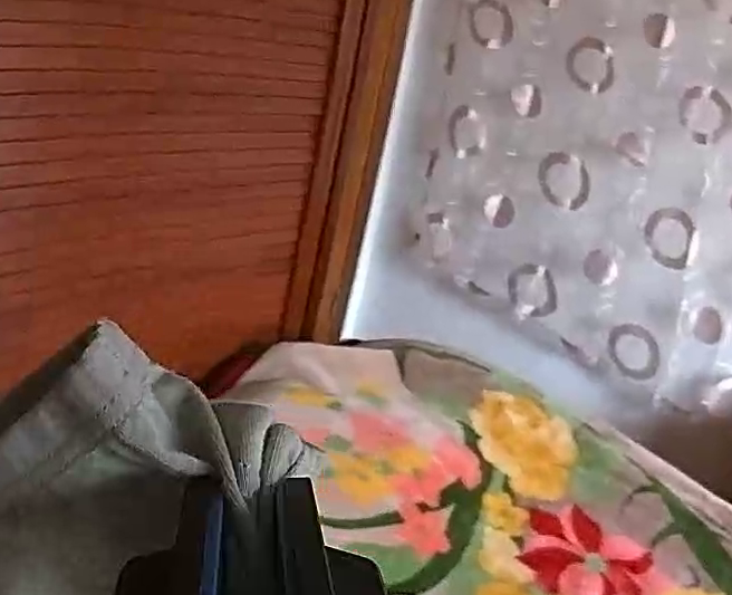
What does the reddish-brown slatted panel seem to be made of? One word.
Wood
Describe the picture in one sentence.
A black gripper holds a grey-green piece of clothing or cloth over a flower-patterned cover, with a reddish-brown slatted panel and a pale curtain with circles behind.
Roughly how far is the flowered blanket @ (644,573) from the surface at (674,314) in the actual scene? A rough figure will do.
1.0 m
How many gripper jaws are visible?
Two jaws
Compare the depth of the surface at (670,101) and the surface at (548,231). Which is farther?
the surface at (548,231)
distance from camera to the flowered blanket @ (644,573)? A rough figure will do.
0.8 m
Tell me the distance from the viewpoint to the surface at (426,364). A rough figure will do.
1.1 m
